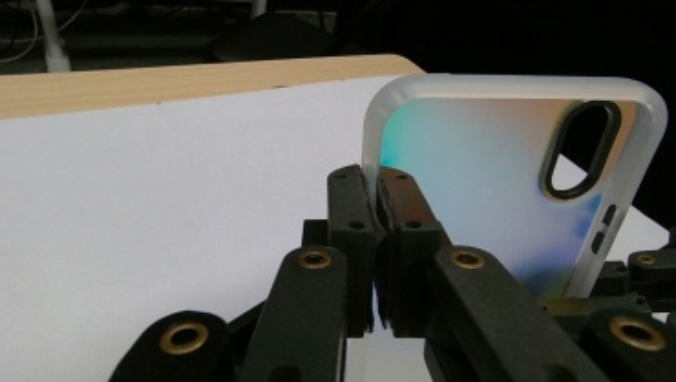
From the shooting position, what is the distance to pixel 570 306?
0.380 feet

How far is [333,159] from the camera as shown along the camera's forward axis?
34.9 centimetres

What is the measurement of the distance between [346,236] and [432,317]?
0.023m

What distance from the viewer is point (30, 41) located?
1.433m

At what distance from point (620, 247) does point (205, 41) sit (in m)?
1.796

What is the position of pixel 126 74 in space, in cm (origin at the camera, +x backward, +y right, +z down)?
(-40.1, -21.3, -11.8)

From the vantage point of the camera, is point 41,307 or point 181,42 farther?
point 181,42

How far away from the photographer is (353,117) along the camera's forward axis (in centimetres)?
40.8

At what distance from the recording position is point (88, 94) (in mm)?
362

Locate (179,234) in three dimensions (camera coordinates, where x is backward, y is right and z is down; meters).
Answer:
(-0.253, -0.101, 0.028)

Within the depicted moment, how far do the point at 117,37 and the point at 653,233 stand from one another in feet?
6.033

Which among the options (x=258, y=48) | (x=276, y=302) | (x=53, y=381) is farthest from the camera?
(x=258, y=48)

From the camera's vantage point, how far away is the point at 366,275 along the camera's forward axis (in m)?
0.082

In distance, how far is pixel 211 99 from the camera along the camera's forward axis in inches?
14.50

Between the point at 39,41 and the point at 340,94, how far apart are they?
1557 mm

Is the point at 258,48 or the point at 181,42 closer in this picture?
the point at 258,48

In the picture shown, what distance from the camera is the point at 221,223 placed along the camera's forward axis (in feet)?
0.878

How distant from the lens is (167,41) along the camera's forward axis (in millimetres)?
1685

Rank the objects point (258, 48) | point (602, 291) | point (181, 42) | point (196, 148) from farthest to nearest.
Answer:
point (181, 42)
point (258, 48)
point (196, 148)
point (602, 291)

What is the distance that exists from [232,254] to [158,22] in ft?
6.131

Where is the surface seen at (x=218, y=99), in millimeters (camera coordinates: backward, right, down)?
(-371, -111, -85)

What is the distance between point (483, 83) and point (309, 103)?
1.051ft
